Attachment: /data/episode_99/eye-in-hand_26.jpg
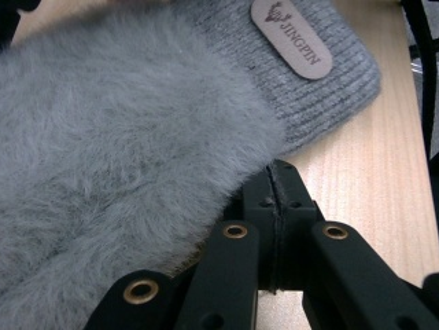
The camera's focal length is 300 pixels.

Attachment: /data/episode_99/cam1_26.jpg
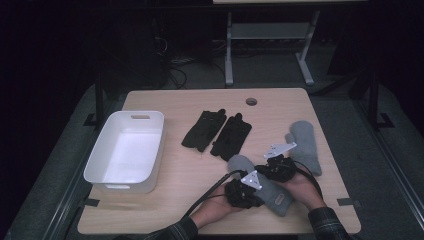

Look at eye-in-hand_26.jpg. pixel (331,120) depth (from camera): 12.7 centimetres
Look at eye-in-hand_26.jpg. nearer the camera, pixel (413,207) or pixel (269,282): Pixel (269,282)
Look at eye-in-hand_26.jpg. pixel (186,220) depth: 8.3 centimetres
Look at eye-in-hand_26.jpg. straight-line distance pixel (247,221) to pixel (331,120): 7.5 centimetres
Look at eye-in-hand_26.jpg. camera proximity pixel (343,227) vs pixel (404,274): Pixel (343,227)
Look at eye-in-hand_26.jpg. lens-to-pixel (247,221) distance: 7.3 centimetres
